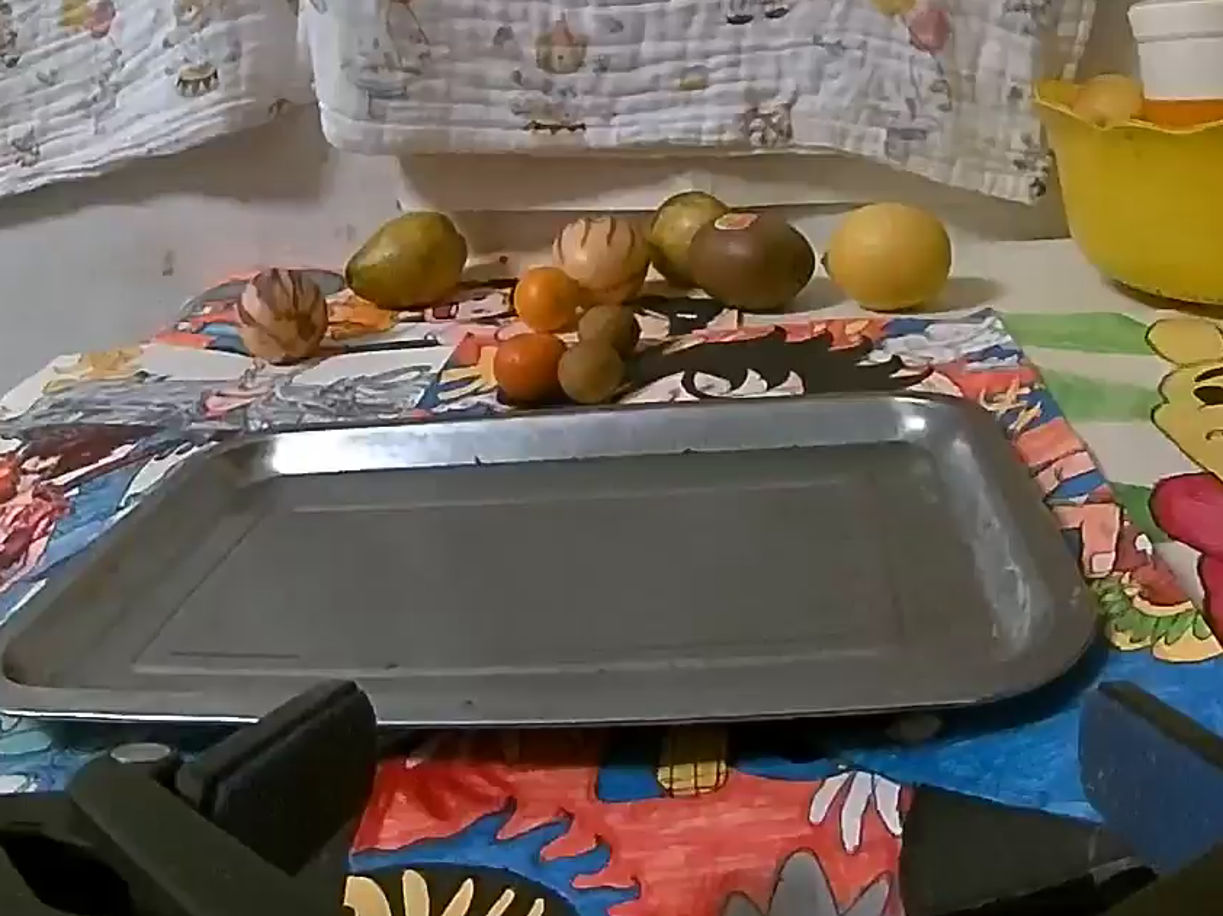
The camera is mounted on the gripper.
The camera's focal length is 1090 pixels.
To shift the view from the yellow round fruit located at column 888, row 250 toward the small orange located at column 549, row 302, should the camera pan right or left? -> Left
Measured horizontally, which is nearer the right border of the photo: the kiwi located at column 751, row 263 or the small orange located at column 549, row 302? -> The kiwi
